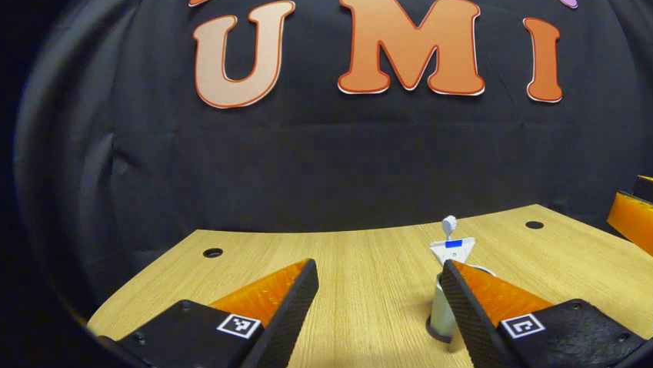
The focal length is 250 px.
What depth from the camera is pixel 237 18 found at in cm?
49.0

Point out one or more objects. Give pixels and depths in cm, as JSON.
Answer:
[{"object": "cup", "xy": [442, 316], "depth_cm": 28.8}, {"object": "toothpaste tube", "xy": [453, 250], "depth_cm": 28.0}]

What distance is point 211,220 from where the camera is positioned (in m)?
0.72

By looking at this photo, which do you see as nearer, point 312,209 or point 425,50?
point 425,50

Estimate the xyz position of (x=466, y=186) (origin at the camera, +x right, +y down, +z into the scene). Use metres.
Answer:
(0.382, 0.015, 0.601)

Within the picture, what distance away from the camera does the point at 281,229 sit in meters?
0.70

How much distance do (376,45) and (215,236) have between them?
0.77 meters

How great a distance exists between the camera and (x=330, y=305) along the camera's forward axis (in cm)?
43.8

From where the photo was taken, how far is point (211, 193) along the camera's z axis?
682 mm

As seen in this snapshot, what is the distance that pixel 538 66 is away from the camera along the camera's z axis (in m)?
0.44

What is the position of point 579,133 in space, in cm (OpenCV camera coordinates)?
(85.2, -17.6, 48.7)

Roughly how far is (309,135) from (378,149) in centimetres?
17.4

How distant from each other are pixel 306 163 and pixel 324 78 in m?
0.24

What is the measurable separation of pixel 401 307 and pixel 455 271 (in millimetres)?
349

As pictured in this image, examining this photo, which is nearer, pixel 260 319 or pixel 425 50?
pixel 260 319

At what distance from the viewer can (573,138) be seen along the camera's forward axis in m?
0.50

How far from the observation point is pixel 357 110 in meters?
0.56
